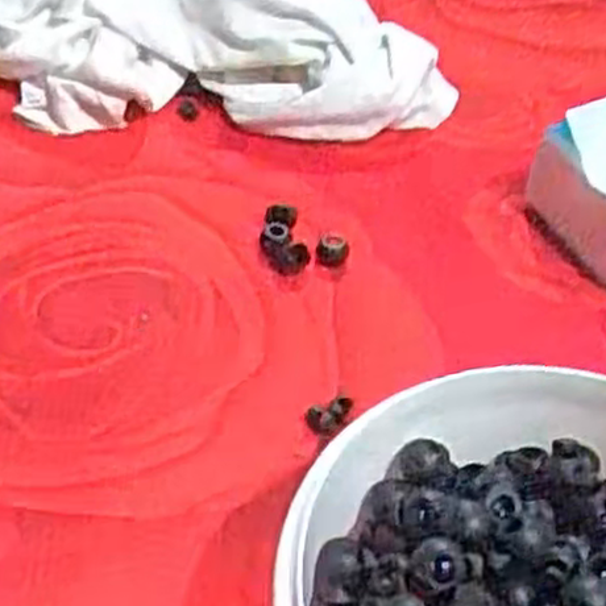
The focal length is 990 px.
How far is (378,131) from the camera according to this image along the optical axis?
0.534 m

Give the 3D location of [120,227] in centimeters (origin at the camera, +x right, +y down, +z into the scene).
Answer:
(-8.7, -3.6, 47.4)

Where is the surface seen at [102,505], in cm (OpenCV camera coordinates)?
(-7.1, 7.1, 36.1)

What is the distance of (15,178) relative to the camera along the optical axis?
1.646ft

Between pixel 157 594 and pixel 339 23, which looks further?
pixel 339 23

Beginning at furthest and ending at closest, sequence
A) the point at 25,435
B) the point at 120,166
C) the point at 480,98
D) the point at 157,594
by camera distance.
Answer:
1. the point at 480,98
2. the point at 120,166
3. the point at 25,435
4. the point at 157,594

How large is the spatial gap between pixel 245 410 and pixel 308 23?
228mm

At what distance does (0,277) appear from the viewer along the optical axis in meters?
0.438

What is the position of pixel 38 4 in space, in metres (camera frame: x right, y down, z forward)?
(-0.143, -0.161, 0.533)

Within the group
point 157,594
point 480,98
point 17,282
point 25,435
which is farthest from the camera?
point 480,98

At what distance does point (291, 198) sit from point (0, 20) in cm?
18.6

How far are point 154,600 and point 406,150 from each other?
28.5 cm

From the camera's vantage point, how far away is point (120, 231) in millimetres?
472

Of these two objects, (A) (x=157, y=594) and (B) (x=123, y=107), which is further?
(B) (x=123, y=107)

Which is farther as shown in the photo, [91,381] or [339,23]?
[339,23]

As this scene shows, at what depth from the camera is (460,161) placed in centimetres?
52.7

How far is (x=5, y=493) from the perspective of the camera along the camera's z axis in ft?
1.194

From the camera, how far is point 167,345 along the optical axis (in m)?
0.422

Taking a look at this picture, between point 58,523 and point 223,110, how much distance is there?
0.263 m

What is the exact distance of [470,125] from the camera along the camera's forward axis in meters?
0.554

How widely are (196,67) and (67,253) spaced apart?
151 mm

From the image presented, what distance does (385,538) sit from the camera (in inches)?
12.04

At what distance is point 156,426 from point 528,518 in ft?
0.513
